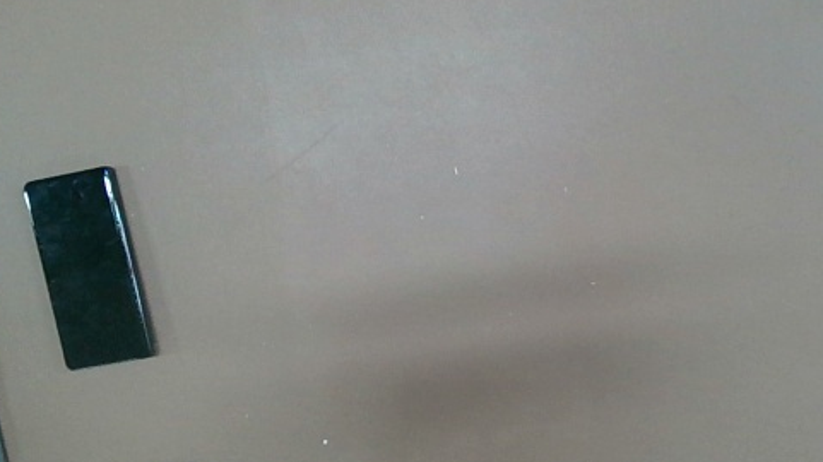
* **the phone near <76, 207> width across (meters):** 0.073
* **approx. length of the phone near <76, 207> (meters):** 0.155
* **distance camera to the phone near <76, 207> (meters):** 0.525
